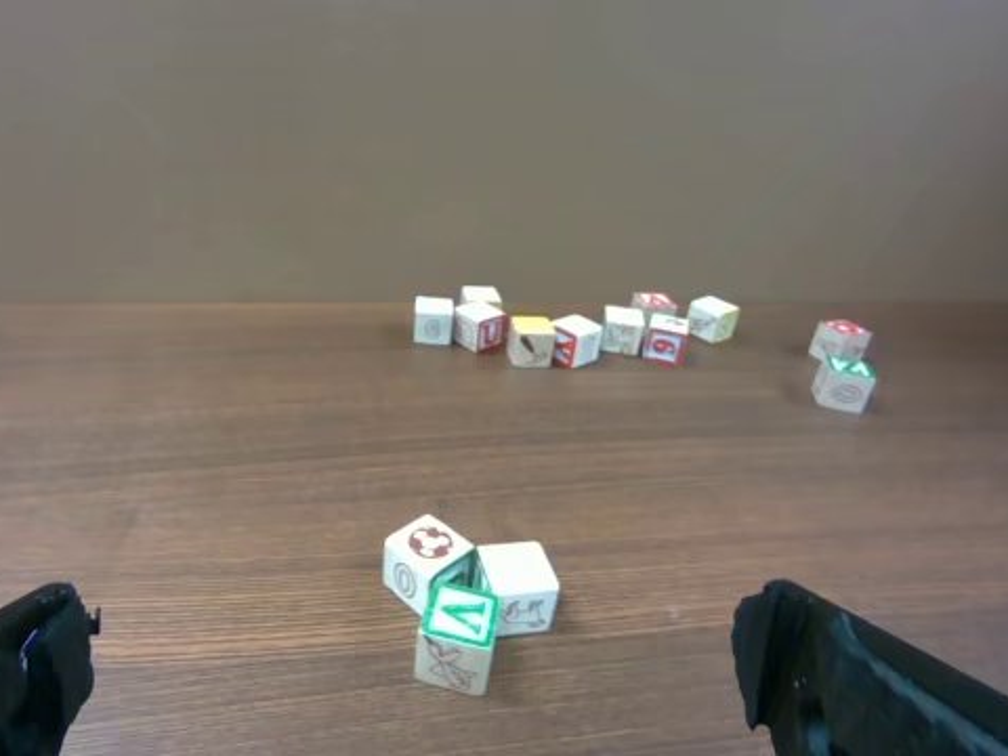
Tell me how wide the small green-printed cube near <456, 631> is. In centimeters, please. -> 3.1 centimeters
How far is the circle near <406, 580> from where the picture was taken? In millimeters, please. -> 315 millimeters
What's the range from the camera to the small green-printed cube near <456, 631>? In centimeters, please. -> 27.4 centimeters
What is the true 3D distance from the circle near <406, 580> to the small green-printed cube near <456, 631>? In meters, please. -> 0.047 meters
